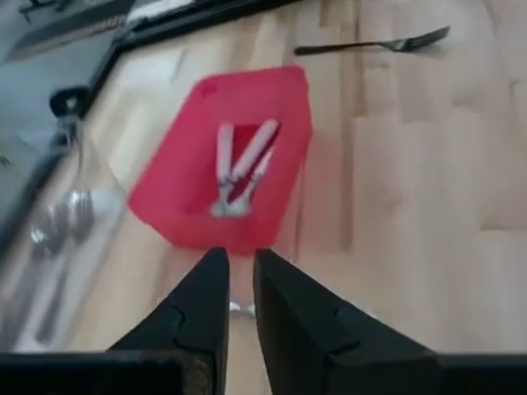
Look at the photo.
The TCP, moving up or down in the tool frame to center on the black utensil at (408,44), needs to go 5.1 cm up.
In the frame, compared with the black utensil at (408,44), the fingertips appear lower.
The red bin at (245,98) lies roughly 36.3 cm from the fingertips.
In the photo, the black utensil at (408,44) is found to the right of the gripper.
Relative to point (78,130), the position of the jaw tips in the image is lower.
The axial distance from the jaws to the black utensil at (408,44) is 38.2 cm.
